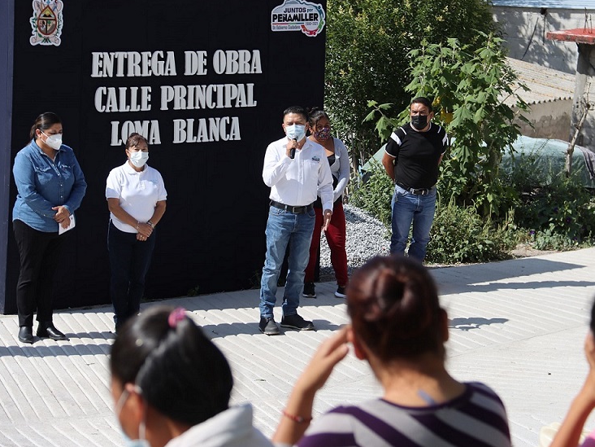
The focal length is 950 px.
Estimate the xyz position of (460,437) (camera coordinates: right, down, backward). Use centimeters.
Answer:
(42, 56, -248)

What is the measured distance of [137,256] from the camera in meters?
7.69

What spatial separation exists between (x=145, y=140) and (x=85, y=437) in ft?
8.87

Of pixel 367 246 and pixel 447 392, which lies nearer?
pixel 447 392

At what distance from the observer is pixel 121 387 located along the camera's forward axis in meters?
2.35

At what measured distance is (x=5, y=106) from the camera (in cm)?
796

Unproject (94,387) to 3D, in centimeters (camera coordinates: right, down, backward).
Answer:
(-142, 115, -666)

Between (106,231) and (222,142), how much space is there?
1.44 m

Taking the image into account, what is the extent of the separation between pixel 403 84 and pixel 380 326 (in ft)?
48.2

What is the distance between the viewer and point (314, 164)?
7927 millimetres

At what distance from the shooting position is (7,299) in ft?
26.8

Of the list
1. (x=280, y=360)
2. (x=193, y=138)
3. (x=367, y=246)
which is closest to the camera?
(x=280, y=360)

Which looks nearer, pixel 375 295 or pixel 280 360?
pixel 375 295

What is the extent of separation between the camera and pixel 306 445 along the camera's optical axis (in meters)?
2.43

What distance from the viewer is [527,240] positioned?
12.4 metres

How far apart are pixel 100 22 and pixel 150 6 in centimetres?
53

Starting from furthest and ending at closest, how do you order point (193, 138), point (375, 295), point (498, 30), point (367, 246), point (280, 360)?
point (498, 30)
point (367, 246)
point (193, 138)
point (280, 360)
point (375, 295)

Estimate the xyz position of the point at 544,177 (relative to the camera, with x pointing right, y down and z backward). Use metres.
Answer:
(3.43, -0.64, -13.25)

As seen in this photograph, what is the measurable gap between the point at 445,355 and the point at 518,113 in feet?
38.1

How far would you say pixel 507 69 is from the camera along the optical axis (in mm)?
12542

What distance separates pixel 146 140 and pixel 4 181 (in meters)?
1.32

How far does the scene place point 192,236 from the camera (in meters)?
9.11

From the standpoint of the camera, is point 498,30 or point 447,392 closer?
point 447,392
